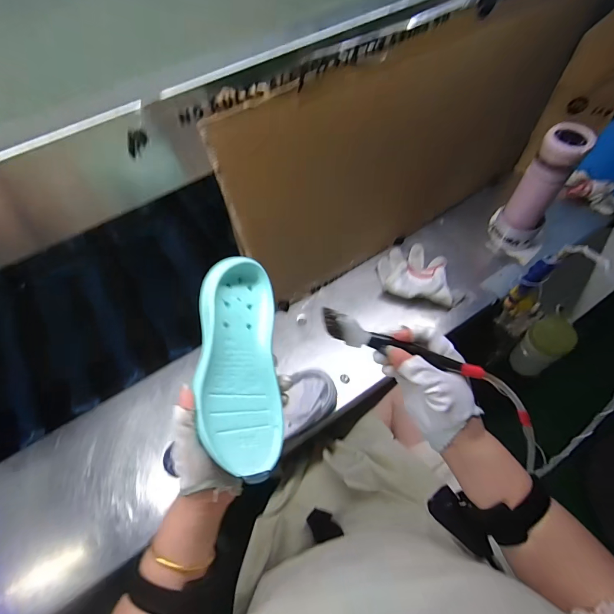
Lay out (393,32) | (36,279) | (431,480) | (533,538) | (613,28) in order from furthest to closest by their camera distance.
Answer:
(36,279)
(613,28)
(431,480)
(393,32)
(533,538)

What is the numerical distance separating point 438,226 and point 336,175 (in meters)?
0.26

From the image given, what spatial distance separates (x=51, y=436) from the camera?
58.6 centimetres

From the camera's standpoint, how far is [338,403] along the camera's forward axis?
596mm

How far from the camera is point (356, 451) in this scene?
595mm

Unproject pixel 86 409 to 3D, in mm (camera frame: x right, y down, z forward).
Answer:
(-391, 182, 633)

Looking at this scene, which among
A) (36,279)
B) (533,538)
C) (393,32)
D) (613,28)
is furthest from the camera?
(36,279)

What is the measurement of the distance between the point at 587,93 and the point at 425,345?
0.63 metres

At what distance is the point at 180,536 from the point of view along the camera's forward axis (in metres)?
0.32

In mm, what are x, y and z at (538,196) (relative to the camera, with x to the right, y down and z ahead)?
(391, -187, 604)

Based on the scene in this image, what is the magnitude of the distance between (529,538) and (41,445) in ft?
2.23

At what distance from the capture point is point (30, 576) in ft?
1.61

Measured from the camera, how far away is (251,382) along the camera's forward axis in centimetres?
36.3

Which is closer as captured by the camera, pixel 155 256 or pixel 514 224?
pixel 514 224

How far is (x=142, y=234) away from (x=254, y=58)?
58.4 centimetres

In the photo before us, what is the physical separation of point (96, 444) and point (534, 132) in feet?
3.24

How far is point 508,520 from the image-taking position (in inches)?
13.09

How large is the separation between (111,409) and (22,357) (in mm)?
267

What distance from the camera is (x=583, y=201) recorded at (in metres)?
0.74

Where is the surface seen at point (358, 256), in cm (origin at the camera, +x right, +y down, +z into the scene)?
(10.1, -9.9, 69.9)

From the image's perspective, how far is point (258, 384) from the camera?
36.5cm

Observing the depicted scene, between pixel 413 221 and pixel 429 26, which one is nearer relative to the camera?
pixel 429 26

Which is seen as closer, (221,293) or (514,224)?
(221,293)
